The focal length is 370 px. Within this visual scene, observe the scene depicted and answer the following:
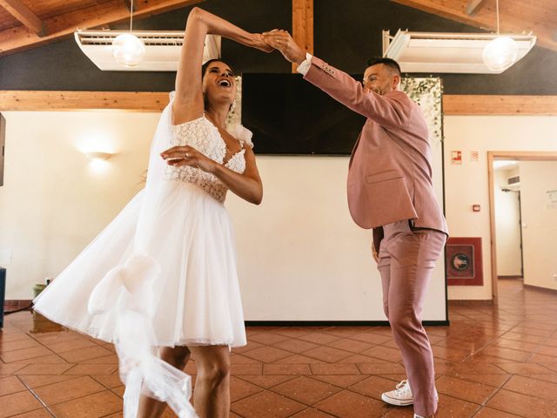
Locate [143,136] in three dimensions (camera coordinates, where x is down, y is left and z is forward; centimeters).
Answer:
(-109, 202, 555)

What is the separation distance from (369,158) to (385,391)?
4.72 feet

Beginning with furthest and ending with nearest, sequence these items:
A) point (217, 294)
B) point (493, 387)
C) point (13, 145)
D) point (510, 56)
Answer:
point (13, 145), point (510, 56), point (493, 387), point (217, 294)

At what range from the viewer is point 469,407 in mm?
1982

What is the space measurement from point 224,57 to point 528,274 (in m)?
6.76

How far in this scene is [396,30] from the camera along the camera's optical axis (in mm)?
5762

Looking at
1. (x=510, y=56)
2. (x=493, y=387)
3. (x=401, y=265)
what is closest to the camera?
(x=401, y=265)

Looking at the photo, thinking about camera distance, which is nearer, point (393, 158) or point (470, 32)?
point (393, 158)

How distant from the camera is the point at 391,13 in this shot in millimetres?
5773

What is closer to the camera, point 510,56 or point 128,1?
point 510,56

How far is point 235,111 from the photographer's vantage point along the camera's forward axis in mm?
4449

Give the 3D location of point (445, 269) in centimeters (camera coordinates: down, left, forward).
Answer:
(67, -185, 412)

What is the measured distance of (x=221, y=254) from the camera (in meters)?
1.24

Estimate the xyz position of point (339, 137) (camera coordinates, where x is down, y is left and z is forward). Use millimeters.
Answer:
(-827, -707, 4277)

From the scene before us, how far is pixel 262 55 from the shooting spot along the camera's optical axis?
220 inches

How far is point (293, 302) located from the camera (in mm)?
4129

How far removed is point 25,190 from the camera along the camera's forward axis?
17.7 feet

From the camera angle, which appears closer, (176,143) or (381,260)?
(176,143)

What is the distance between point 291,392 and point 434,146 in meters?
3.19

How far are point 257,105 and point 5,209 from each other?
4028 mm

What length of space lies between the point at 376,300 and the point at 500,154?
325cm

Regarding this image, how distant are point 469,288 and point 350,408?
4.21m

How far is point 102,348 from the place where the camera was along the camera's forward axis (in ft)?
10.4
